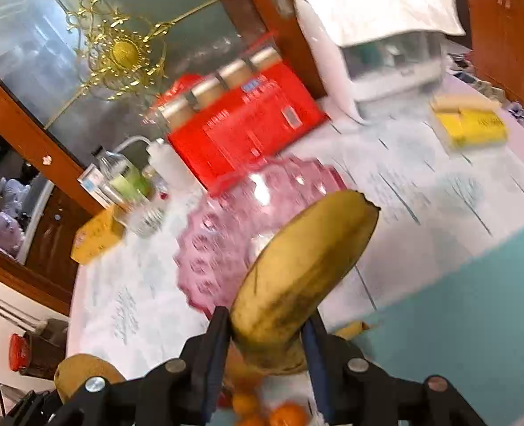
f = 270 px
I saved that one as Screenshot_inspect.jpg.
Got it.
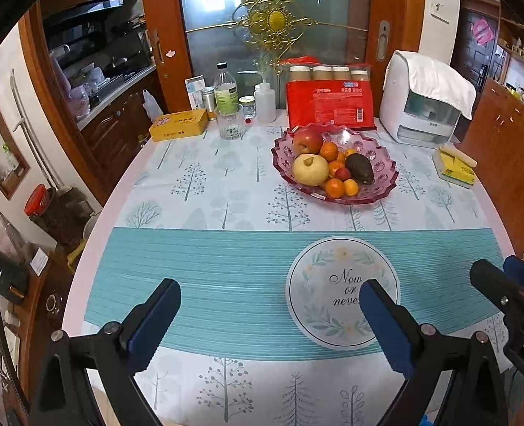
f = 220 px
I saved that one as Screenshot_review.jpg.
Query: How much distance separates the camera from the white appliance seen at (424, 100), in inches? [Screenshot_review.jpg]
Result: Estimated at 18.1 inches.
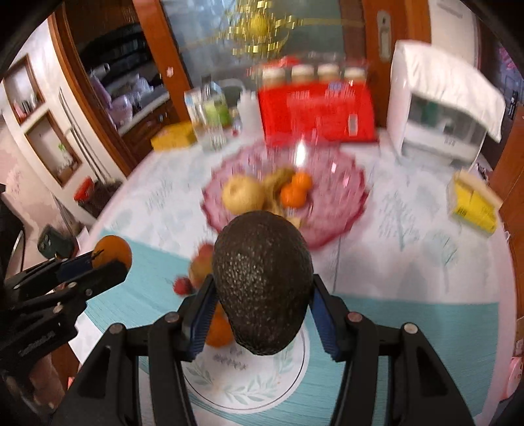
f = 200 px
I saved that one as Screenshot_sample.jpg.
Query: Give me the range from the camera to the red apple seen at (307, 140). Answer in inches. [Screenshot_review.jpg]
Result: Around 18.2 inches.
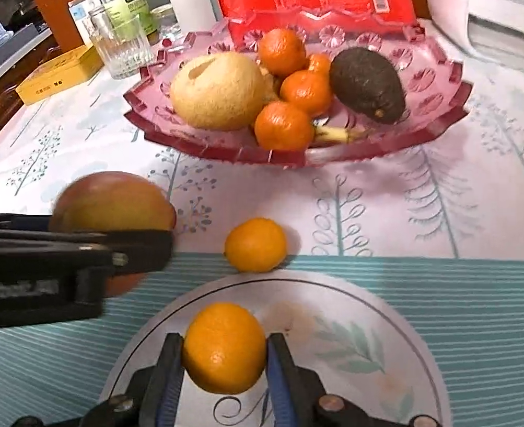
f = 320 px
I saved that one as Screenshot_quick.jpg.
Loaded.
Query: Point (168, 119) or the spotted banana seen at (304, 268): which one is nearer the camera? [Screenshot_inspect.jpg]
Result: The spotted banana seen at (304, 268).
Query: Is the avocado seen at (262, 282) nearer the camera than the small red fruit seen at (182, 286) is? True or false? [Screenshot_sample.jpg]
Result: True
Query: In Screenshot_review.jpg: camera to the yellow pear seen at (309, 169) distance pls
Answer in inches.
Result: It's about 16.0 inches away.
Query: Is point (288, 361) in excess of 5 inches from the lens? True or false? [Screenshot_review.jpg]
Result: True
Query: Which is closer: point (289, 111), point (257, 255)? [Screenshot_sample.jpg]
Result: That's point (257, 255).
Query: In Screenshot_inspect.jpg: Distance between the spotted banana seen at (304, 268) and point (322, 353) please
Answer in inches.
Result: Approximately 1.2 inches.
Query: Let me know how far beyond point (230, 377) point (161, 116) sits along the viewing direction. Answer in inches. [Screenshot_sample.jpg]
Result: About 44.9 inches.
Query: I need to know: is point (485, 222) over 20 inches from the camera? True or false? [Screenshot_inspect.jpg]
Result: False
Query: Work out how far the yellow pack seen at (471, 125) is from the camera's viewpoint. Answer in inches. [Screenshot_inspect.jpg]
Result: Maybe 13.5 inches.
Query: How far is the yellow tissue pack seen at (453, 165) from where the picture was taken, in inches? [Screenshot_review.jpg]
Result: The yellow tissue pack seen at (453, 165) sits about 17.7 inches away.
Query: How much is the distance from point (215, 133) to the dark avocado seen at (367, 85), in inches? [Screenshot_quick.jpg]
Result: Estimated: 4.7 inches.
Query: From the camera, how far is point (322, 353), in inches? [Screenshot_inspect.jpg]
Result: Roughly 3.2 inches from the viewpoint.
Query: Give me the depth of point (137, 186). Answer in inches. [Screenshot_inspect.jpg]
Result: Point (137, 186) sits about 24.2 inches away.
